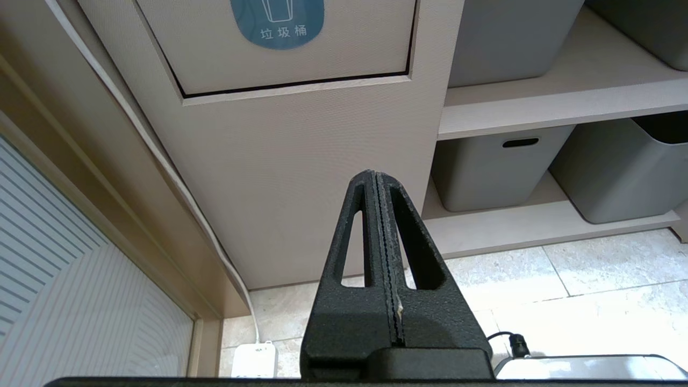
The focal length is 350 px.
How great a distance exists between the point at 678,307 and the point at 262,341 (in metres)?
0.973

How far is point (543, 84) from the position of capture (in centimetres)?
63.9

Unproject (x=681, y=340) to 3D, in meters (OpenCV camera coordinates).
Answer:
(0.743, 0.310, 0.756)

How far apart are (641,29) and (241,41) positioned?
0.784 m

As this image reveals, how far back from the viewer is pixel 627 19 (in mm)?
719

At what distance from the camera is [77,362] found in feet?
1.376

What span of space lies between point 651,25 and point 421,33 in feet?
1.878

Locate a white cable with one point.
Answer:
(161, 162)

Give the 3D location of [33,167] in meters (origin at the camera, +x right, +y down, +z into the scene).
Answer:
(-0.347, -0.034, 0.394)

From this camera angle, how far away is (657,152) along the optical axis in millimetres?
688

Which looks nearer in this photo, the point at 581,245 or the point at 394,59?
the point at 394,59

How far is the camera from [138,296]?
56.5 centimetres

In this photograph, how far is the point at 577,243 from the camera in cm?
92.0

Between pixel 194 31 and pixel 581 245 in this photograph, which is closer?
pixel 194 31

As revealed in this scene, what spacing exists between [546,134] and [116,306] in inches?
33.51

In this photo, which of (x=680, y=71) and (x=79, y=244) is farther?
(x=680, y=71)

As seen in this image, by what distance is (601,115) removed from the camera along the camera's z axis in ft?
1.923

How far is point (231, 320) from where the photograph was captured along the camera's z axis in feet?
2.902
